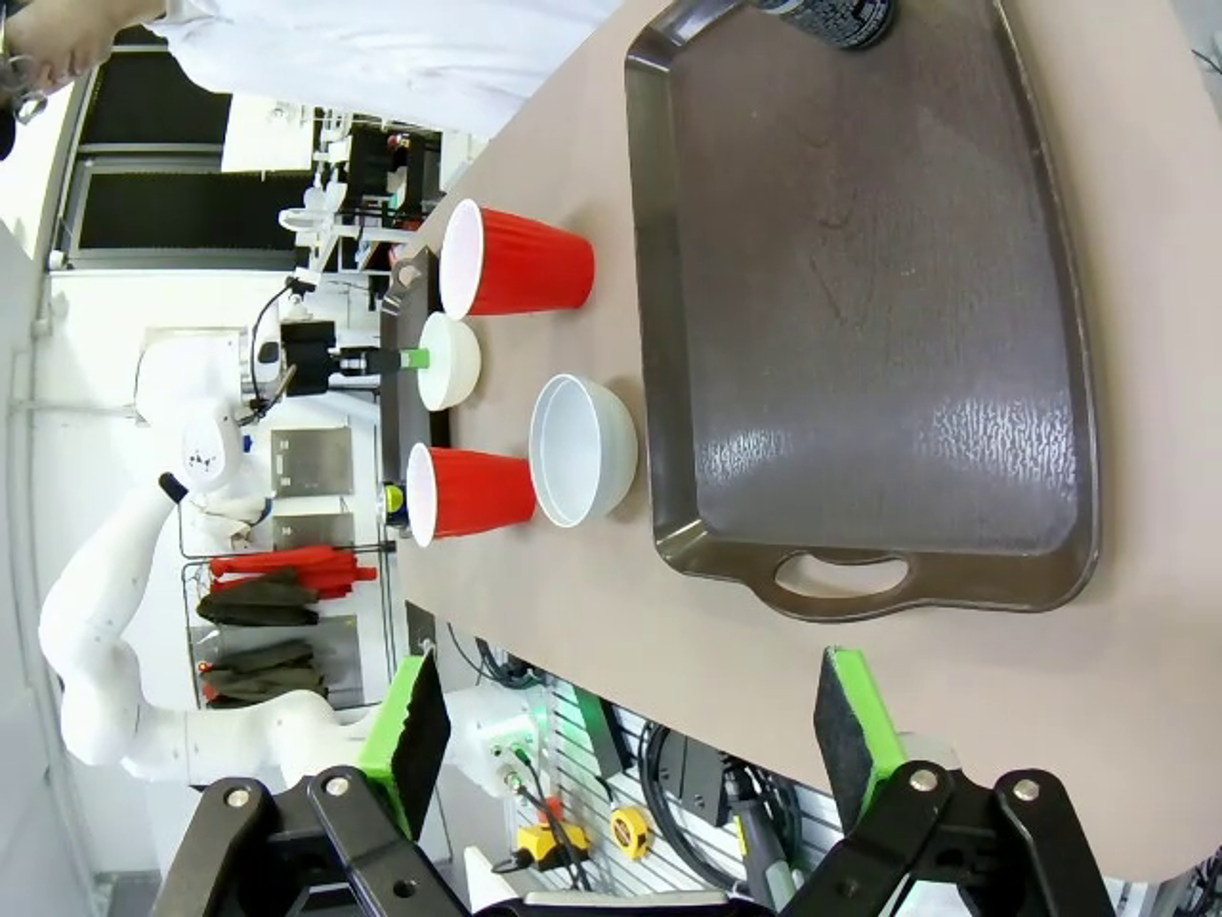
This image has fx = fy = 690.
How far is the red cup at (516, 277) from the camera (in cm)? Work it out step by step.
Real size: about 7.6 cm
Opposite edges: (516, 216), (516, 312)
Size in the image = 312 - 216 = 96 px
Depth = focal length * real size / size in the image = 690 * 7.6 / 96 = 54.6 cm
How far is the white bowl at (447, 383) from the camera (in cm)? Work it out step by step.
Real size: about 5.9 cm
Opposite edges: (430, 362), (480, 362)
Size in the image = 480 - 430 = 50 px
Depth = focal length * real size / size in the image = 690 * 5.9 / 50 = 81.4 cm
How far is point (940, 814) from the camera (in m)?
0.089
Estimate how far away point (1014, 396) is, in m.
0.257
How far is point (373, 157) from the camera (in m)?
2.816
